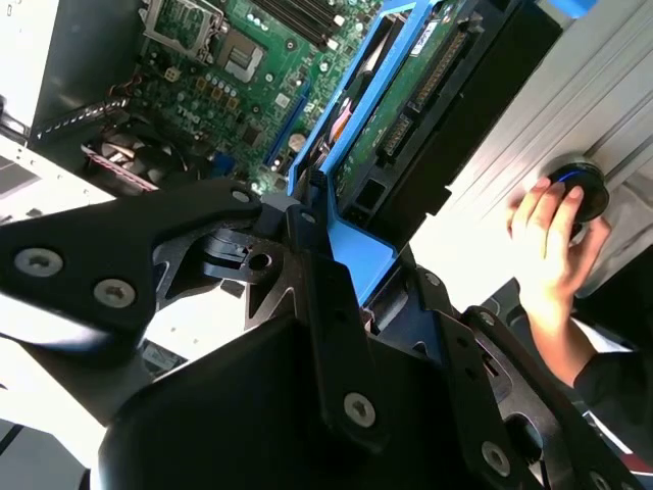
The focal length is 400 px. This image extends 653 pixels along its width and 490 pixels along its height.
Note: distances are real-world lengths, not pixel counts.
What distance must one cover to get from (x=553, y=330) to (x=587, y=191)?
0.23 m

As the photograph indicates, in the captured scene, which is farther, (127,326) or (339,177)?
(339,177)

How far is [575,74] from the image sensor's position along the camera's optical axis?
0.40 m

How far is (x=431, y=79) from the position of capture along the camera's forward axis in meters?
0.12

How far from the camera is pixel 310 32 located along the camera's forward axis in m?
0.39

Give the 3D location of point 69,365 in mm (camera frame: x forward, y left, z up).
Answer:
(63, 40, -19)

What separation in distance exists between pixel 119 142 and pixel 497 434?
38.4 centimetres

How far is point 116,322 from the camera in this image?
2.49 inches

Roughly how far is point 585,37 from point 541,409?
0.43m

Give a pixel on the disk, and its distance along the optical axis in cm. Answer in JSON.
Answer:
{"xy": [408, 112], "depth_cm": 12.4}

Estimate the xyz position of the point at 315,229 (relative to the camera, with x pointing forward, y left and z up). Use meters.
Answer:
(0.115, 0.003, 0.004)

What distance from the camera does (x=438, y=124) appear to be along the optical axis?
0.12 meters

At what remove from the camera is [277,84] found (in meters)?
0.42

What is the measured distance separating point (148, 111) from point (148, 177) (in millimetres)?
134

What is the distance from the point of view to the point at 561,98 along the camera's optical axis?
16.42 inches

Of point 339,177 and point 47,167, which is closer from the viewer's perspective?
point 339,177

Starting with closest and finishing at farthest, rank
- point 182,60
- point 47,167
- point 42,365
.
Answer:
point 42,365 → point 47,167 → point 182,60

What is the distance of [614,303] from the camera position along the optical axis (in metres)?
0.76
